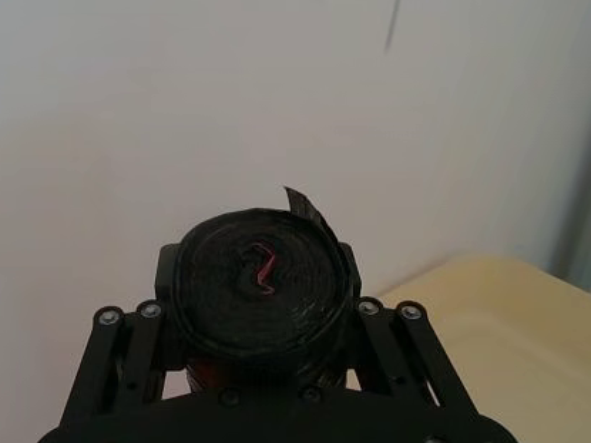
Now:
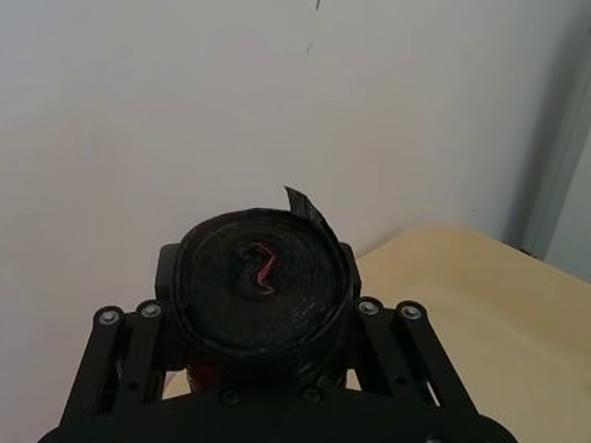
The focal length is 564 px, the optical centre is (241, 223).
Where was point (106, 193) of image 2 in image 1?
[193, 202]
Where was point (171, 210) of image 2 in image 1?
hidden
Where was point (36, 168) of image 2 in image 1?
[140, 176]
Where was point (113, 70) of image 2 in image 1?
[209, 95]
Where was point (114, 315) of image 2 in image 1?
on the gripper
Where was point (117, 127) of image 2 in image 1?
[208, 144]
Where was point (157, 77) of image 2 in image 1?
[244, 103]
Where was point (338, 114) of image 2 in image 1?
[395, 145]
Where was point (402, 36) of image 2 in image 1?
[456, 76]
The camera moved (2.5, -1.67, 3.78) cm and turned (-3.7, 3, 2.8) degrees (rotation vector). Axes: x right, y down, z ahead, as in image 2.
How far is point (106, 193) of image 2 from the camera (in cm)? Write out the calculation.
In image 1: (193, 202)
Lens distortion: small
With the camera's turn undone = (193, 202) rotated by (3.7, -3, -2.8) degrees = (161, 168)
Parallax in x = 161 − 106 = 55 px
Pixels from centre = 161 − 241 = -80 px
Depth = (focal length × move right − pixels from centre × move ahead) / parallax = (564 × 2.5 − (-80) × 3.78) / 55 = (1410 − (-302.4)) / 55 = 1712.4 / 55 = 31.1 cm
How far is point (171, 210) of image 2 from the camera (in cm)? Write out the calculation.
In image 1: hidden, so can't triangulate
Depth ≈ 34.6 cm
